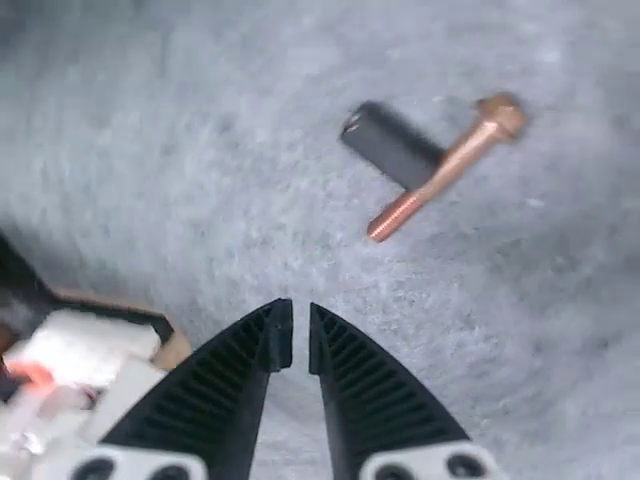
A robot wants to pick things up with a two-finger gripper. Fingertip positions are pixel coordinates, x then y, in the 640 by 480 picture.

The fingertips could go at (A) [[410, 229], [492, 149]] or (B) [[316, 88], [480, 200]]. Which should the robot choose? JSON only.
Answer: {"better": "B", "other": "too_narrow"}

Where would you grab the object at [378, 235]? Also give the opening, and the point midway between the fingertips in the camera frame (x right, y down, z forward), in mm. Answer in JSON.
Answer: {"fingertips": [[337, 86], [463, 199]], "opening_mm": 68, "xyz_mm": [29, -37, 175]}

